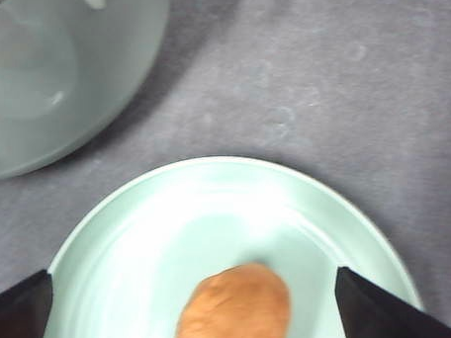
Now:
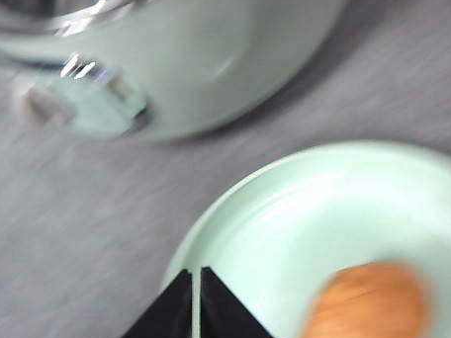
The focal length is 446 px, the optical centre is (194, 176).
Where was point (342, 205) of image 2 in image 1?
[204, 212]
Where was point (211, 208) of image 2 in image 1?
[72, 236]
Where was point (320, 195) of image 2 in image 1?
[183, 205]
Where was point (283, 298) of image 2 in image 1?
[159, 317]
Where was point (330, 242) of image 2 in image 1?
[198, 251]
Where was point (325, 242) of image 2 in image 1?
[193, 252]
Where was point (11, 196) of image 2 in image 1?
out of view
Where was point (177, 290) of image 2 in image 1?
on the gripper
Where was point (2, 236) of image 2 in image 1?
out of view
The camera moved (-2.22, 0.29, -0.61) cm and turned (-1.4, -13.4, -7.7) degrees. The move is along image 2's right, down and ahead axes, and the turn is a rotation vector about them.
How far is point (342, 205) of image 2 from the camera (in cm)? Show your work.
Match in image 1: (204, 212)
Lens distortion: small
Corrected for the turn = (204, 212) rotated by (1.4, 13.4, 7.7) degrees = (306, 210)
Parallax in x = 306 - 342 = -36 px
Pixels from centre = 306 - 194 = 112 px
Depth = (focal length * move right - pixels from centre * move ahead) / parallax = (446 * (-2.22) - 112 * (-0.61)) / (-36) = (-990.12 - (-68.32)) / (-36) = -921.8 / (-36) = 25.6 cm
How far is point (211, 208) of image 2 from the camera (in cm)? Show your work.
Match in image 1: (72, 236)
Lens distortion: small
Corrected for the turn = (72, 236) rotated by (1.4, 13.4, 7.7) degrees = (173, 214)
Parallax in x = 173 - 211 = -38 px
Pixels from centre = 173 - 194 = -21 px
Depth = (focal length * move right - pixels from centre * move ahead) / parallax = (446 * (-2.22) - (-21) * (-0.61)) / (-38) = (-990.12 - 12.81) / (-38) = -1002.93 / (-38) = 26.4 cm
